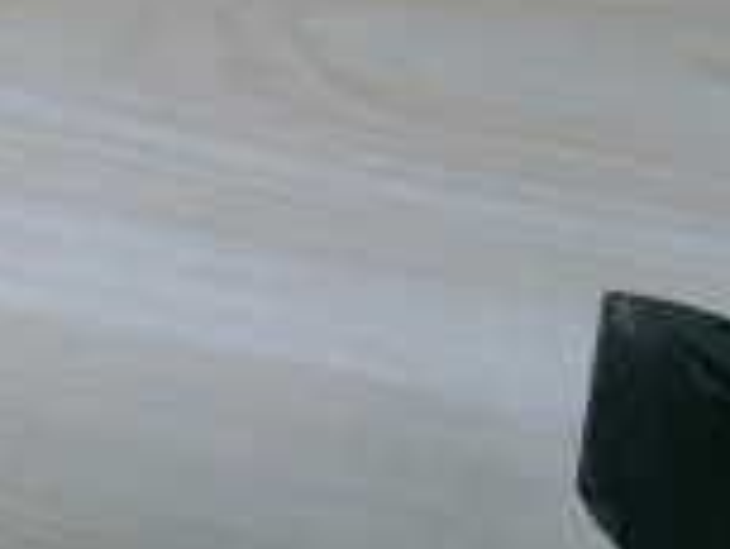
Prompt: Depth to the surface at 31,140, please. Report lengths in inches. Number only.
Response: 6.9

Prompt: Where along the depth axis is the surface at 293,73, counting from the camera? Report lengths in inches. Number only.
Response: 7.3

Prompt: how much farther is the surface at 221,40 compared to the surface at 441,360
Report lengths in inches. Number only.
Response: 1.4

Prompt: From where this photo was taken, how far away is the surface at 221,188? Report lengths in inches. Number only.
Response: 6.7

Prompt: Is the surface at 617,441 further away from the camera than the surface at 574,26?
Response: Nope

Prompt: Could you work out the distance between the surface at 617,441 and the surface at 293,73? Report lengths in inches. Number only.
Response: 4.2

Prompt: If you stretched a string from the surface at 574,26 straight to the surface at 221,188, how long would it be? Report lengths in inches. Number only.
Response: 2.7

